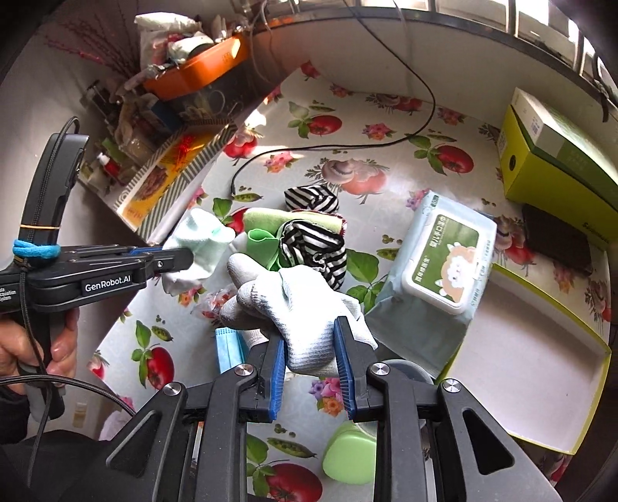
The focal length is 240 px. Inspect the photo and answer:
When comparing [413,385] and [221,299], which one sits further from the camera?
[221,299]

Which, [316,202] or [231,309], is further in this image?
[316,202]

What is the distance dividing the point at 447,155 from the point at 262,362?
15.50 inches

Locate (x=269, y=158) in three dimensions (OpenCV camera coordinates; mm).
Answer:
(-69, -186, 392)

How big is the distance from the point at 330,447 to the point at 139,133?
796 mm

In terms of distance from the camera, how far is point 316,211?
0.289m

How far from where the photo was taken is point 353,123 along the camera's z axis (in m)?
0.387

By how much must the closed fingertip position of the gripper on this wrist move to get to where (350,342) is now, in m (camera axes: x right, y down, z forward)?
(0.017, -0.003, -0.033)

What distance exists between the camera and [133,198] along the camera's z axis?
0.491 metres

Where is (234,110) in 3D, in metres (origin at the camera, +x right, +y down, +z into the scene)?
(-0.192, -0.394, 0.504)

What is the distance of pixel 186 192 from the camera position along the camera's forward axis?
1.414 ft

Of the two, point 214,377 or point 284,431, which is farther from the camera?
point 214,377

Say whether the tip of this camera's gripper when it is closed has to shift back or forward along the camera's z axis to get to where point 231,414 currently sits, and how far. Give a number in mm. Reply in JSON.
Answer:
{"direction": "back", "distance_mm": 72}

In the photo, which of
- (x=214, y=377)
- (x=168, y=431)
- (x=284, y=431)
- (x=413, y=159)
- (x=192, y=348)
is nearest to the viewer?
(x=168, y=431)

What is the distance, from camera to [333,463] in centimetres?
14.1

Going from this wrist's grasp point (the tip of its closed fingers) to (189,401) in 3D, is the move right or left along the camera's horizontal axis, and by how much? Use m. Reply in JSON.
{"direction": "left", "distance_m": 0.042}

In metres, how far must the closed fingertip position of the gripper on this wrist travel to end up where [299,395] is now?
0.146

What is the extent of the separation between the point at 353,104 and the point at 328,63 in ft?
0.383

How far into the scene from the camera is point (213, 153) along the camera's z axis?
1.485ft

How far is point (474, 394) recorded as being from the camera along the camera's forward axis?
0.177 m

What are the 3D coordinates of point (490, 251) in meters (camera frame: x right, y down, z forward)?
(0.178, -0.011, 0.182)

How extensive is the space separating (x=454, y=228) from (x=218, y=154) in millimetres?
476

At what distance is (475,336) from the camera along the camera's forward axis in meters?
0.203

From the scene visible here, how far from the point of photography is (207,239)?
0.638 ft

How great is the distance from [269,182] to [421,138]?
0.894 ft

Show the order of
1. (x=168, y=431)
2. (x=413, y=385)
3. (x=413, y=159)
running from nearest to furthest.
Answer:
(x=168, y=431)
(x=413, y=385)
(x=413, y=159)

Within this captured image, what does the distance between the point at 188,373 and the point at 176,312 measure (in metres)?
0.094
